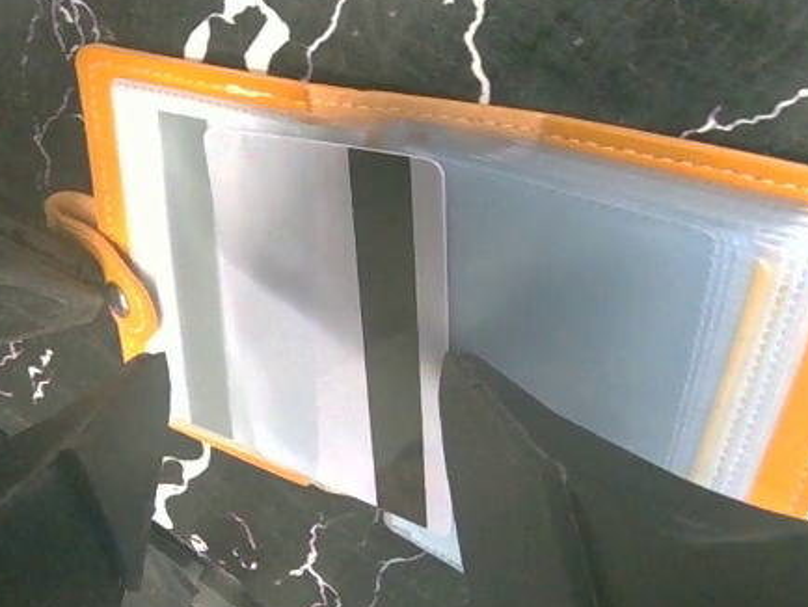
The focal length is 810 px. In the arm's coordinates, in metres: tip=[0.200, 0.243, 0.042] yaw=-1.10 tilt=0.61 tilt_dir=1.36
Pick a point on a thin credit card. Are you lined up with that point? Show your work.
Thin credit card: pixel (326, 209)
Spot straight below the gripper: (351, 315)
Offset right in the image: about -0.005 m
Offset up in the image: about 0.023 m
Image right, in the arm's axes = (cos(yaw), sin(yaw)) = (cos(-1.10), sin(-1.10)) = (0.454, -0.891)
Image up, in the arm's axes = (-sin(yaw), cos(yaw)) = (0.891, 0.454)
Move = offset right * image right + offset up * image up = -0.005 * (0.454, -0.891) + 0.023 * (0.891, 0.454) = (0.018, 0.015) m
New position = tip + move = (0.200, 0.243) + (0.018, 0.015) = (0.218, 0.258) m
Distance to move = sqrt(0.018^2 + 0.015^2) = 0.023 m
Lined up (within 0.02 m)? 0.023 >= 0.02, so no
